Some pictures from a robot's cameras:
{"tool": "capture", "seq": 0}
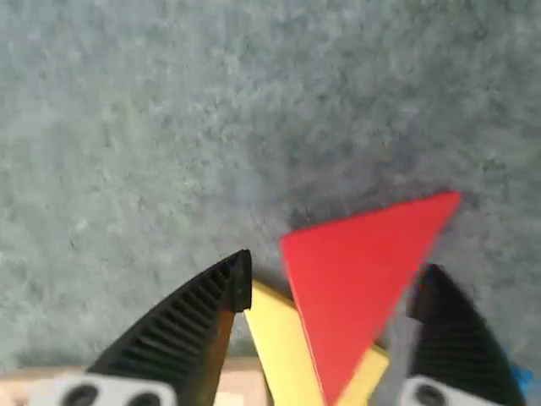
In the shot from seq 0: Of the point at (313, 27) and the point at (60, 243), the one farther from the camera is the point at (60, 243).
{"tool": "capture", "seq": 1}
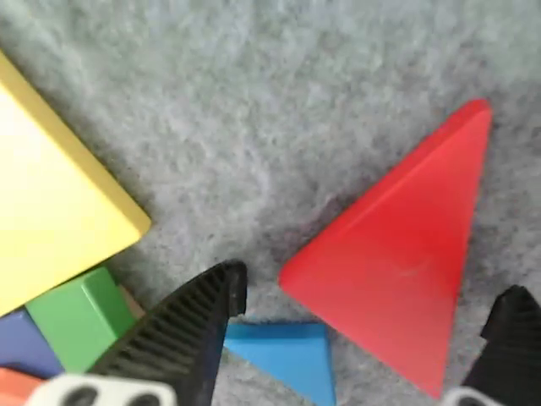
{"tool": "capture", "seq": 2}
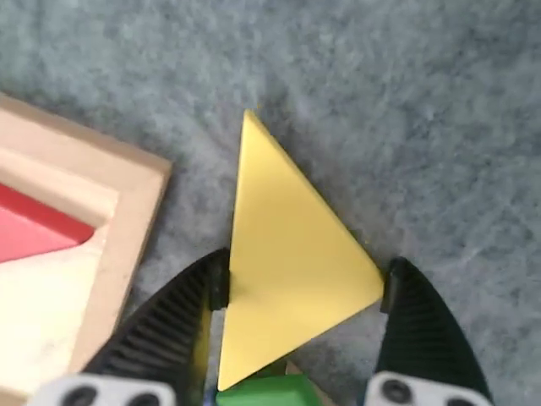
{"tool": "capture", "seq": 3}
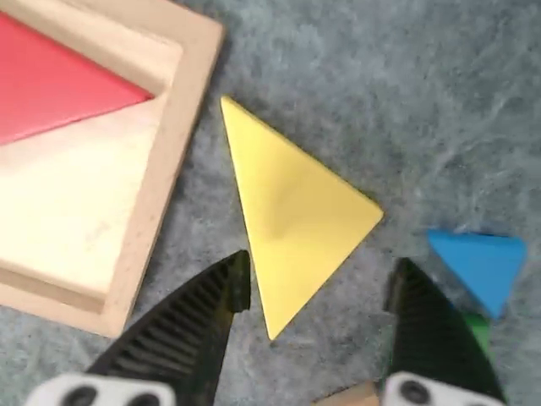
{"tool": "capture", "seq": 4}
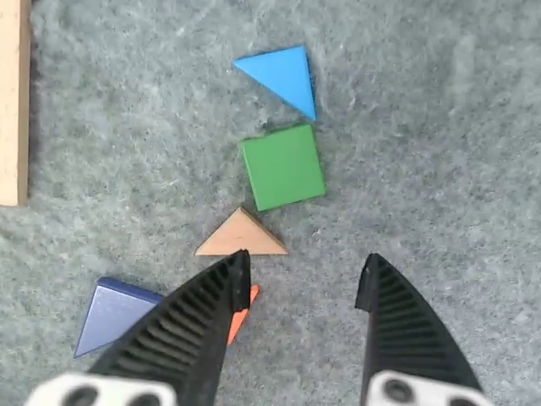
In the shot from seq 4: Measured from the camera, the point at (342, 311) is 223 mm away.
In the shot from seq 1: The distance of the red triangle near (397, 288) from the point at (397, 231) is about 20 mm.
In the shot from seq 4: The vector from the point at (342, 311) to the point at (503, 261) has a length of 97 mm.
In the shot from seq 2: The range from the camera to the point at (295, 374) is 133 mm.
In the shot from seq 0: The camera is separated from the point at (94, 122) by 161 mm.
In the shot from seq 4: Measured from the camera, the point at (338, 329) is 226 mm away.
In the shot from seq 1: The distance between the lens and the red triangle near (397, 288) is 111 mm.
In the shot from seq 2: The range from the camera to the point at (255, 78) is 98 mm.
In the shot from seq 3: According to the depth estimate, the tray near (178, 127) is 126 mm from the camera.
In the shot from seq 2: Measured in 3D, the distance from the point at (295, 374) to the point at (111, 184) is 88 mm.
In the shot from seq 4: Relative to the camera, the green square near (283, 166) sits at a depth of 192 mm.
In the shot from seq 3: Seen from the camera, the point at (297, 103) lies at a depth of 131 mm.
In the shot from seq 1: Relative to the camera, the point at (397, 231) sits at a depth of 101 mm.
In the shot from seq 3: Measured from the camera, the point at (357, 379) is 173 mm away.
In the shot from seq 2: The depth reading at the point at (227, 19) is 92 mm.
